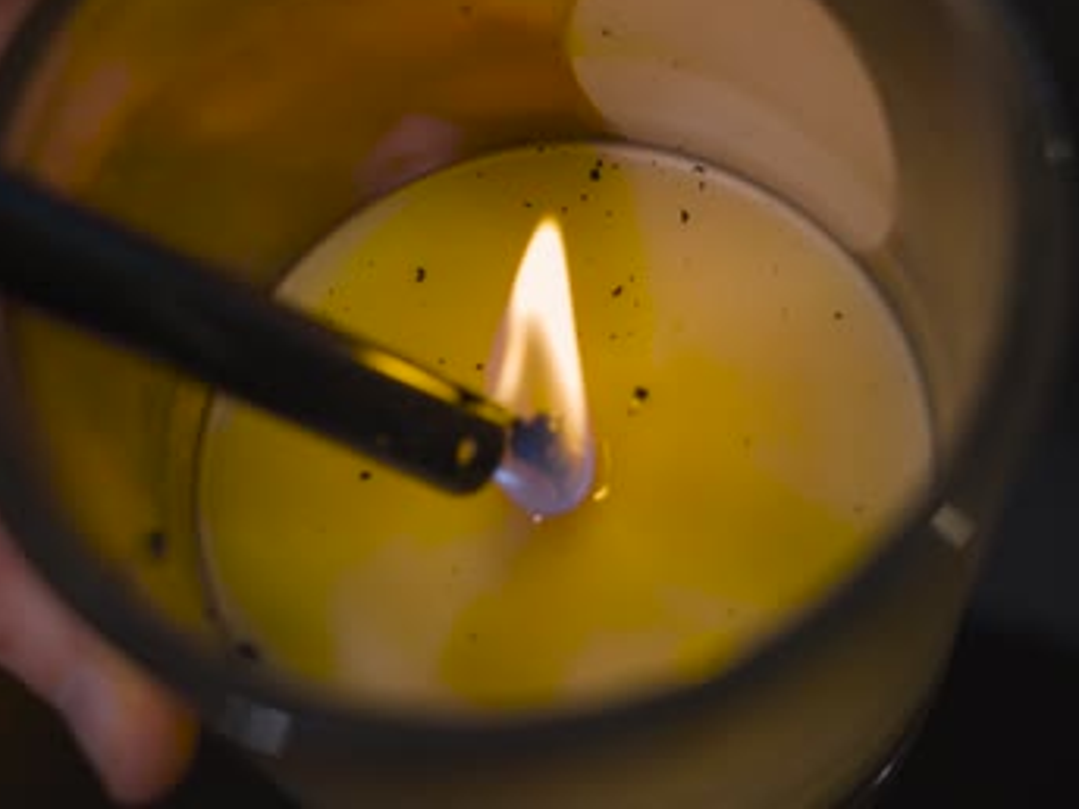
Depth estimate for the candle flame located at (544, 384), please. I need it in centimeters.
24.9 cm
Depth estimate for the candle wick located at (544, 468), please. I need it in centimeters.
24.6 cm
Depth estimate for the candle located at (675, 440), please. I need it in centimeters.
25.7 cm
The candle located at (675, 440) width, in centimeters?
6.9 cm
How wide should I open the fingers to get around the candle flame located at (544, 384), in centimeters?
0.9 cm
